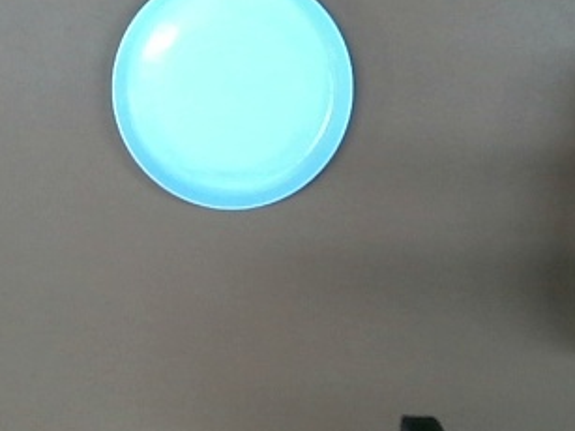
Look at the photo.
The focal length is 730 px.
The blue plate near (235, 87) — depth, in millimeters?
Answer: The blue plate near (235, 87) sits about 569mm away.
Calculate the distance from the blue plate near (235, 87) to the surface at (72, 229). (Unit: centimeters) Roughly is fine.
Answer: Approximately 18cm.
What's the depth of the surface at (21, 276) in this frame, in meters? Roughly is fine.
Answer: It's 0.59m away.
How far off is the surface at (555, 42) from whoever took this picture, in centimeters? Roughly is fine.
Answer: Estimated at 59cm.
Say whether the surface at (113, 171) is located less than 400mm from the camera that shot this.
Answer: No
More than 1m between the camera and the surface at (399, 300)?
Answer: No
